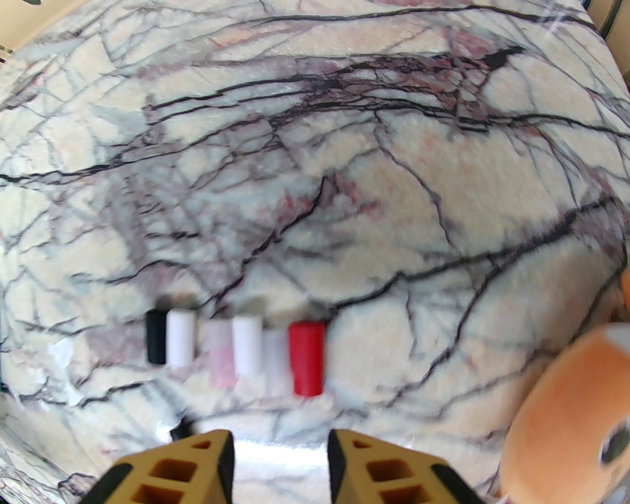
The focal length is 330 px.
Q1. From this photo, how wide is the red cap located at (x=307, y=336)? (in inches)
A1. 0.7 inches

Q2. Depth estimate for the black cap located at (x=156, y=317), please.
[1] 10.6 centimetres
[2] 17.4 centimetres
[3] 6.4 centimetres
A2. 2

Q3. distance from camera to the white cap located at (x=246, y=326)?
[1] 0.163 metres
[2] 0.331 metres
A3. 1

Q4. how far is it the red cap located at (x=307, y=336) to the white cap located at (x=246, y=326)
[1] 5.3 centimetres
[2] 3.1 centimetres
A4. 2

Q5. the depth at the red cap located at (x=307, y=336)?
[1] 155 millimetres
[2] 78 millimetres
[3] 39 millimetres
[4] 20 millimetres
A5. 1

